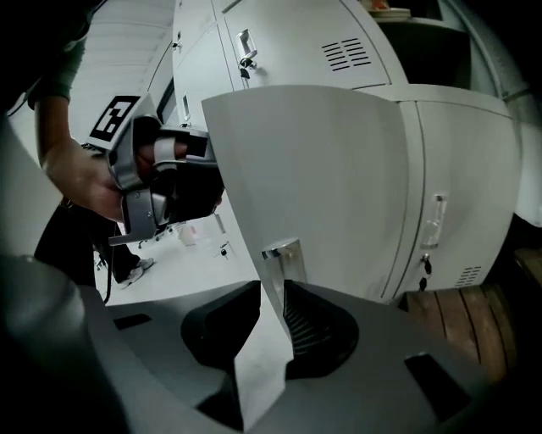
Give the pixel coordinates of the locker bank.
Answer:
[289, 42]

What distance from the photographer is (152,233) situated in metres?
0.099

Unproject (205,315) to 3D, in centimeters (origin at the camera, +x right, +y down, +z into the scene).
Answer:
(-3.2, 4.7, 4.8)

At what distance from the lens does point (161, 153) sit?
8.8cm

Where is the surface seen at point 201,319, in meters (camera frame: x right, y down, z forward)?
(-0.033, 0.048, 0.046)

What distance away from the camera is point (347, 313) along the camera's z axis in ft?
0.167

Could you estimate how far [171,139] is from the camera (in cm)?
8.8

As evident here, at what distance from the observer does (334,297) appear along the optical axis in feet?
0.217

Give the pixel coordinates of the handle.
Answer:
(283,255)

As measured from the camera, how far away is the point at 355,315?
0.047m

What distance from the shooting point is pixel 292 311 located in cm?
8.7

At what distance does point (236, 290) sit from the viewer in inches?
3.18
